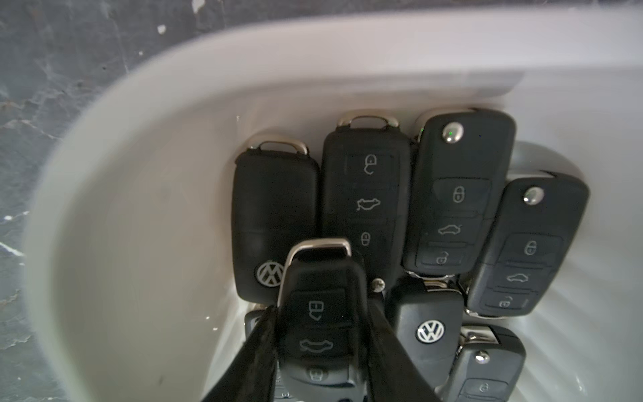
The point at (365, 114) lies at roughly 77 mm from the camera.
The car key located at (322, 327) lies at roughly 74 mm from the camera.
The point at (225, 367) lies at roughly 94 mm from the camera.
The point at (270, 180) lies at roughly 78 mm from the camera.
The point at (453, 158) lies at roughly 75 mm from the camera.
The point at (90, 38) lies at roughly 81 mm from the camera.
